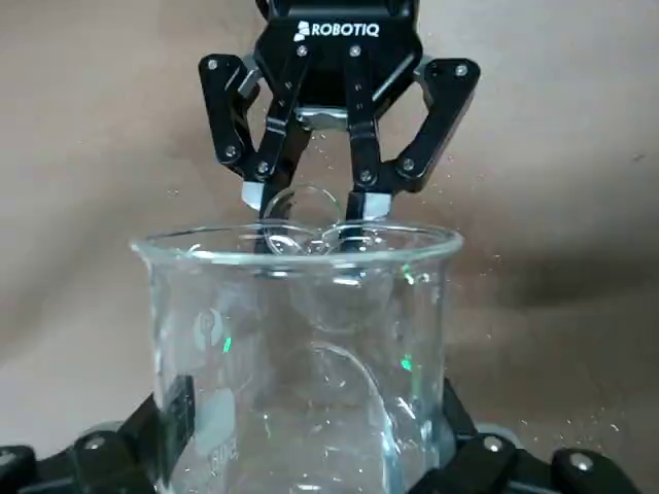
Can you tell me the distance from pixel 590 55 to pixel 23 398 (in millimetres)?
574

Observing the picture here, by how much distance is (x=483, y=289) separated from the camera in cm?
31.6

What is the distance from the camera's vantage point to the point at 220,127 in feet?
0.628

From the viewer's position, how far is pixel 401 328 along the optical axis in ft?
0.862

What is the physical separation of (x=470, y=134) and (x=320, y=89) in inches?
8.00

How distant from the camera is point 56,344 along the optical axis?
34.7 centimetres

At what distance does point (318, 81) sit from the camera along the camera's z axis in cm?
18.5

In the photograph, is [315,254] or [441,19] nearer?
[315,254]

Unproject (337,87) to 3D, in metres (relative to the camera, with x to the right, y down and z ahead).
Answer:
(0.003, -0.076, 0.184)

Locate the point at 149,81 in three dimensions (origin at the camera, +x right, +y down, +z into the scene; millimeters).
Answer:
(-179, -169, 392)

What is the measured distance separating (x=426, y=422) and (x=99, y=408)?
1.017ft

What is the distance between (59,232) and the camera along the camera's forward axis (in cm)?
36.9

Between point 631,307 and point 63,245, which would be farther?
point 63,245

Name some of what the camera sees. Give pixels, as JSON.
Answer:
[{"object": "beaker", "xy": [298, 360]}]

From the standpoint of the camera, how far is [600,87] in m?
0.338

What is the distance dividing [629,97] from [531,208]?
0.130 m

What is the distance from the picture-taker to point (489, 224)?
0.326m

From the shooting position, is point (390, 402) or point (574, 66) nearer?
point (390, 402)
